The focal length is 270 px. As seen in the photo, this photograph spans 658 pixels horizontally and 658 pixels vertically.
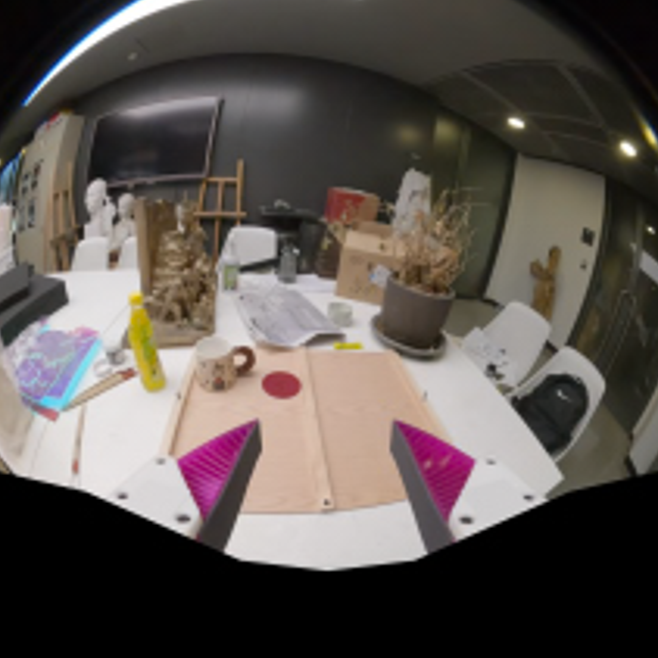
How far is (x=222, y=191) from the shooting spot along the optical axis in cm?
222.5

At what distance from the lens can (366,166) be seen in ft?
7.965

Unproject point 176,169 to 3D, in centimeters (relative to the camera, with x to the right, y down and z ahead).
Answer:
(-142.7, -147.5, 191.3)

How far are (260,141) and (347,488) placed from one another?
106.85 inches

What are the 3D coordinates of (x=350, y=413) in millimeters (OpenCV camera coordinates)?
(47, 182, 572)

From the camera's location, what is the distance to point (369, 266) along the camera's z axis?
1068 mm

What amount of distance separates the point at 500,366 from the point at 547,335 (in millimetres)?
354

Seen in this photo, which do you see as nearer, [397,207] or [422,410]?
[422,410]

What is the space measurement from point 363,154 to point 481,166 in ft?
6.211

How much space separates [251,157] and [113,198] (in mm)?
1550

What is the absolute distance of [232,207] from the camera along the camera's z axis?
2334mm

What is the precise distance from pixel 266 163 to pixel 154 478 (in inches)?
107.07

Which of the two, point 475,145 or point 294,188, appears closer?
point 294,188

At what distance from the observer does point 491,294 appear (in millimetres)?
3934

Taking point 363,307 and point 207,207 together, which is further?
point 207,207

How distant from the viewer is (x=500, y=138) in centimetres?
258.5

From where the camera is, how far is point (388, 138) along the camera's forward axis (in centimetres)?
230.3

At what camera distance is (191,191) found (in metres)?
2.147

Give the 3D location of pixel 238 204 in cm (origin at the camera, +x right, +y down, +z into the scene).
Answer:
(-84.4, -116.0, 225.8)

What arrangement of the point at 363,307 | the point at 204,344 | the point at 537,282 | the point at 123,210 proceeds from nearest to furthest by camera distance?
the point at 204,344
the point at 363,307
the point at 123,210
the point at 537,282

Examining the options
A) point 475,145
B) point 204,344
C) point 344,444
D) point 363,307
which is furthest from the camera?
point 475,145

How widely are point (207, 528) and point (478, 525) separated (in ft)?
0.291

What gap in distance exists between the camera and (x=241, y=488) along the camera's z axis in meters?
0.109
